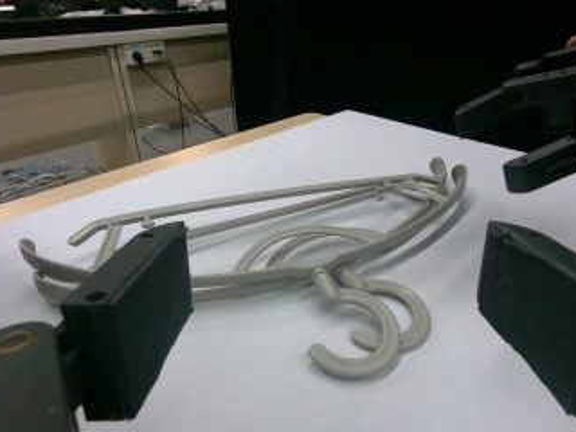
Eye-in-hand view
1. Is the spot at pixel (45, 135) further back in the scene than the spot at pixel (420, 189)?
Yes
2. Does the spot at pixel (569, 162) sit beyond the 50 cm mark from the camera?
No
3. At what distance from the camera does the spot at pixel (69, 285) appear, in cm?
The range from the camera to the spot at pixel (69, 285) is 29.8 cm.
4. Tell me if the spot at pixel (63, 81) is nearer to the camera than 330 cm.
Yes
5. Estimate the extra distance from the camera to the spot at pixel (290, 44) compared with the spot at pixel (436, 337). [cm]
From the camera, the spot at pixel (290, 44) is more distant than the spot at pixel (436, 337) by 116.4 cm.
